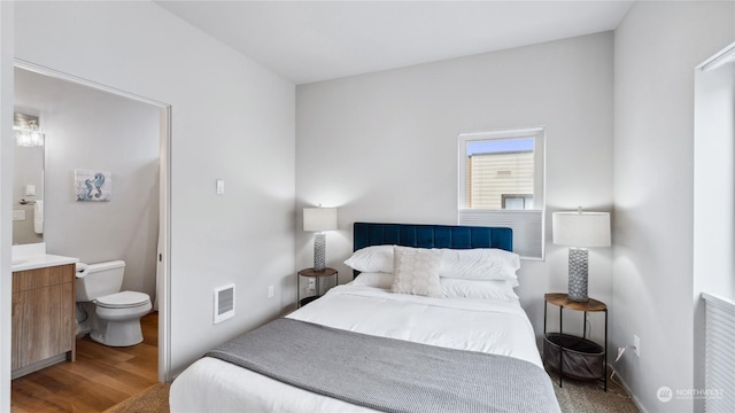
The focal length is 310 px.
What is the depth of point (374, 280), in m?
2.785
